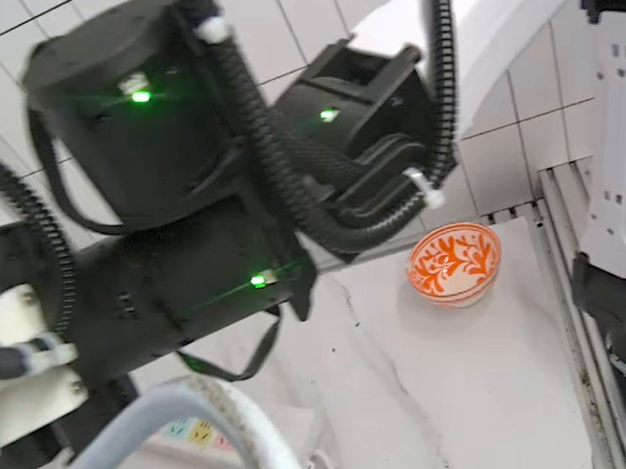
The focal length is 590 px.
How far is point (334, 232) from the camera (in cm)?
23.5
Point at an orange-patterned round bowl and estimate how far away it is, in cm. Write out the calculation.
Position in the image: (454, 263)
Opposite edges: (407, 264), (500, 264)
Span in pixels = 500 - 407 = 93 px
True span ~ 10.8 cm
Depth = focal length * true span / span in pixels = 590 * 10.8 / 93 = 68.5 cm
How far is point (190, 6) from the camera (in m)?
0.202
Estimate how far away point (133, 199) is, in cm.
22.6
